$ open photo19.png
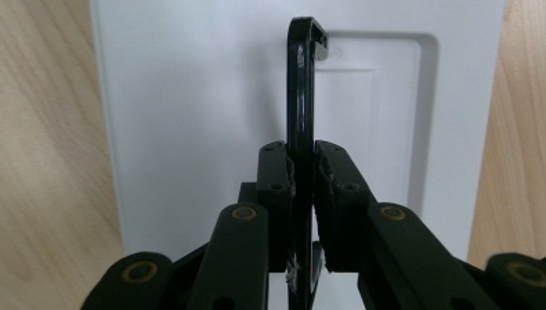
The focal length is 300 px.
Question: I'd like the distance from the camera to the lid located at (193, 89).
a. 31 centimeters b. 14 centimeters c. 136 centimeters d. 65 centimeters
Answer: b. 14 centimeters

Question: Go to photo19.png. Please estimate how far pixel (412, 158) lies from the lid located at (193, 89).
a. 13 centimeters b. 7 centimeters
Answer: a. 13 centimeters

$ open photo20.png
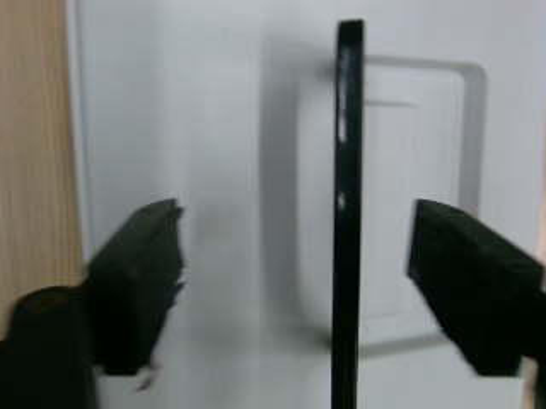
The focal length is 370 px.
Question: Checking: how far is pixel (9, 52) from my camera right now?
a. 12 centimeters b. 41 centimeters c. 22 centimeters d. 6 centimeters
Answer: c. 22 centimeters

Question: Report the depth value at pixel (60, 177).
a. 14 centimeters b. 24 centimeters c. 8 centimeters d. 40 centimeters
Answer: b. 24 centimeters

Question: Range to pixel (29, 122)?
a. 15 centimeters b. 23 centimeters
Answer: b. 23 centimeters

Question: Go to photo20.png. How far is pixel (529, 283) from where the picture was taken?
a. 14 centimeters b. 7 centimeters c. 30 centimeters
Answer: b. 7 centimeters

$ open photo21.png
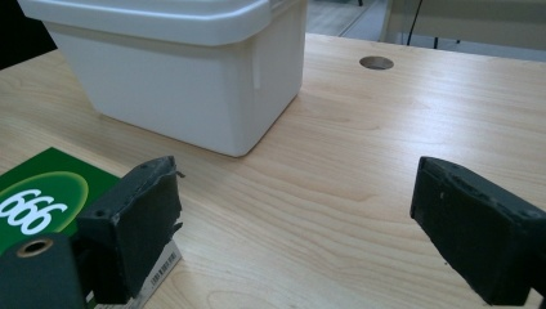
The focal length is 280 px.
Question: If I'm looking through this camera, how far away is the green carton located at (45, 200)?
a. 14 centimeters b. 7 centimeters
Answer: a. 14 centimeters

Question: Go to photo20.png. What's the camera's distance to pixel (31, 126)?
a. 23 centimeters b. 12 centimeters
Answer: a. 23 centimeters

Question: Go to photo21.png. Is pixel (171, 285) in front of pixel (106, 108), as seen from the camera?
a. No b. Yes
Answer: b. Yes

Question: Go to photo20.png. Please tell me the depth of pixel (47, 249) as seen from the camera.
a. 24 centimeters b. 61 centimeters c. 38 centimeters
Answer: a. 24 centimeters

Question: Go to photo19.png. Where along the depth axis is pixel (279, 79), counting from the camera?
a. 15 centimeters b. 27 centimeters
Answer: a. 15 centimeters

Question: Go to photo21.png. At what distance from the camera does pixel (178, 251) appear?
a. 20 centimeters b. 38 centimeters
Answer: a. 20 centimeters

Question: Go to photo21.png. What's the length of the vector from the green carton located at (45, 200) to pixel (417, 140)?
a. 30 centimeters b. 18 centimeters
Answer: a. 30 centimeters

